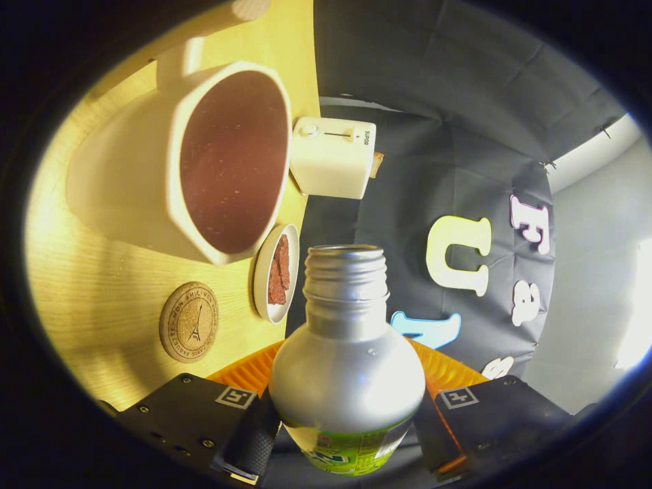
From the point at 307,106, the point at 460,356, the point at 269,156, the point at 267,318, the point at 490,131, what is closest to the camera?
the point at 269,156

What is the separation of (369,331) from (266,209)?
6.9 centimetres

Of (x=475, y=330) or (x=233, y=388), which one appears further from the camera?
(x=475, y=330)

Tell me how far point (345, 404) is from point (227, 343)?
0.722 feet

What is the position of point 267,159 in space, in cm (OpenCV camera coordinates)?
(-2.7, -4.4, 9.1)

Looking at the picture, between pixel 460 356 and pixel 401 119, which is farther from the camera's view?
pixel 401 119

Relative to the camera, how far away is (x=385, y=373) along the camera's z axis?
0.07m

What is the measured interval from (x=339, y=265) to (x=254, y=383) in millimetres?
75

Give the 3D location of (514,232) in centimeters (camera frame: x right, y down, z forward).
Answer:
(83.6, -7.4, 73.4)

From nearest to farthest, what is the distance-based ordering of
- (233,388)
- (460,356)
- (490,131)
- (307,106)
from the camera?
(233,388), (307,106), (460,356), (490,131)

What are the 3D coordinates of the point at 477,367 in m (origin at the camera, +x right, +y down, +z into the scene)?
(0.635, 0.604, 0.645)

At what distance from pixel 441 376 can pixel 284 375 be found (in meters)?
0.07

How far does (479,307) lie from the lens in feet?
2.23

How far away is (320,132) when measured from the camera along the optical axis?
350 mm

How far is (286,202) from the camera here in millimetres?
428

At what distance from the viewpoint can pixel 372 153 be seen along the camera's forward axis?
356 mm

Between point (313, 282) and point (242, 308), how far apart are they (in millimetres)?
231

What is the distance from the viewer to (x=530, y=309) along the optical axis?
0.69 meters

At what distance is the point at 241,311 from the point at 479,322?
0.85m

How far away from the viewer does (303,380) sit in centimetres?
6.7

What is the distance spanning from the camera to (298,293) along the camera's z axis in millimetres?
659

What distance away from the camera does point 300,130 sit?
0.35 m

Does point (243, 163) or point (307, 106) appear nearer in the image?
point (243, 163)
